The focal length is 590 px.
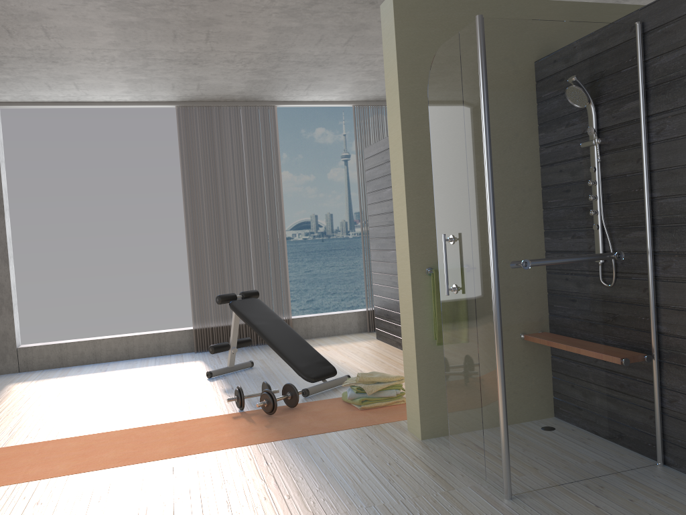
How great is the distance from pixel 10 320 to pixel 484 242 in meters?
5.44

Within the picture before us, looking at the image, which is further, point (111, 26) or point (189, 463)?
point (111, 26)

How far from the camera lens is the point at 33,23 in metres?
4.03

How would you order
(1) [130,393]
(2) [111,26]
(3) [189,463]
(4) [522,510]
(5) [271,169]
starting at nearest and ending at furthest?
(4) [522,510] → (3) [189,463] → (2) [111,26] → (1) [130,393] → (5) [271,169]

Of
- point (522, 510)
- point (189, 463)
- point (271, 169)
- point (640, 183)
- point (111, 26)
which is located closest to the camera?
point (522, 510)

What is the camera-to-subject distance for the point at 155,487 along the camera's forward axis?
2974 millimetres

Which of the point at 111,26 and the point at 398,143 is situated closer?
the point at 398,143

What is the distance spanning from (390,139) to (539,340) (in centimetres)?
148

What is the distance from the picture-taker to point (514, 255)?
2.56 meters

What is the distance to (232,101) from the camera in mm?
6630

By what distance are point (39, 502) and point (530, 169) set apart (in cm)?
279

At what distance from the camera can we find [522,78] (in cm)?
256

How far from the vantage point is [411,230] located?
3339 mm

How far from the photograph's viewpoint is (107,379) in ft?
18.2

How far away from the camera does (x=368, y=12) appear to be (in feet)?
13.9

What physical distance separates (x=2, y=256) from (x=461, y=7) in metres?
5.19

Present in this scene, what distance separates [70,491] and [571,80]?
10.2 ft

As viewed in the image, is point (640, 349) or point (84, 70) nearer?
point (640, 349)

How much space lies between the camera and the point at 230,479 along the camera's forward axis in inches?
118

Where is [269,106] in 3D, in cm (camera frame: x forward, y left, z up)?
(679, 84, 173)

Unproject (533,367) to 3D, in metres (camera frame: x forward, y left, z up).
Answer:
(2.60, -0.83, -0.48)

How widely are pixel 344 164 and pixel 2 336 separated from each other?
31299 mm

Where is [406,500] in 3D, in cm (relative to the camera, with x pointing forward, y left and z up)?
(263, -28, -108)
